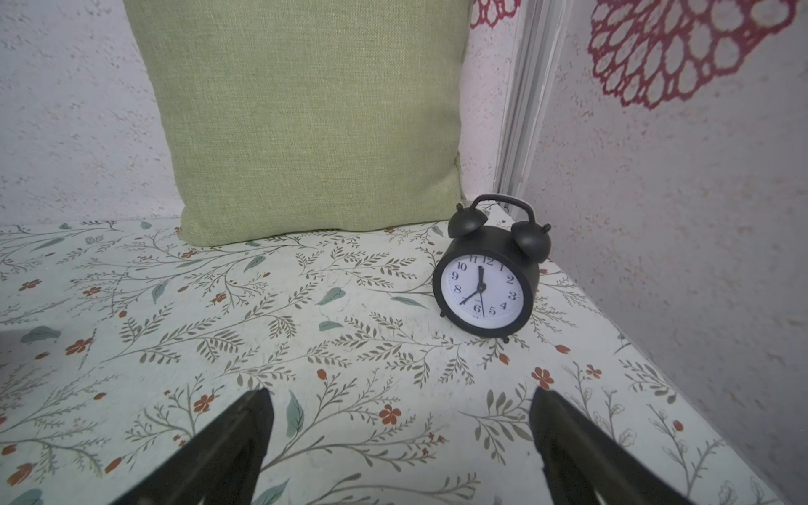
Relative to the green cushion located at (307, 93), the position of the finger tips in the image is lower.
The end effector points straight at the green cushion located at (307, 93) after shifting 102 mm left and 90 mm up.
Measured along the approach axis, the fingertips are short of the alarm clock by 145 mm.
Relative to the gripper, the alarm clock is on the right.
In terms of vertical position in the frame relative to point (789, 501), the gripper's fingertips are further up.
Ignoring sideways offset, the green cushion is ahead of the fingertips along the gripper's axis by 274 mm.
